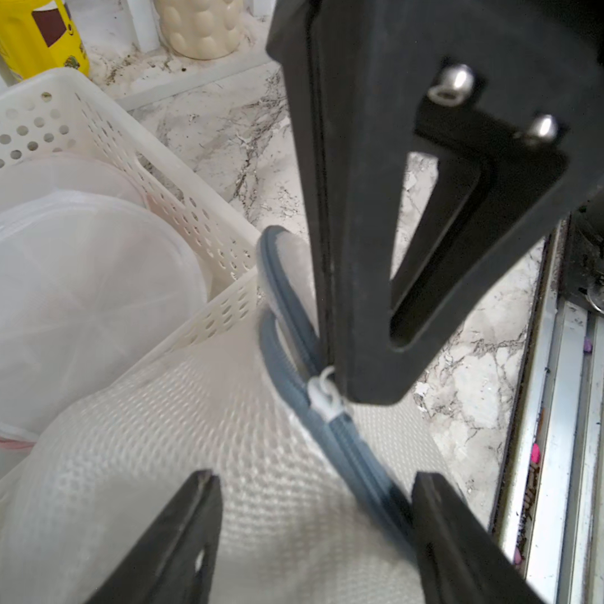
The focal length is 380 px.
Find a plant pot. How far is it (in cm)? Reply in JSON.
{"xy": [199, 4], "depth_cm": 39.9}
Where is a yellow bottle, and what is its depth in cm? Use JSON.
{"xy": [20, 6], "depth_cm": 32.1}
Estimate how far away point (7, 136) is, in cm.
31.0
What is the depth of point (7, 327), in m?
0.24
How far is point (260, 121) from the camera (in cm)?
43.3
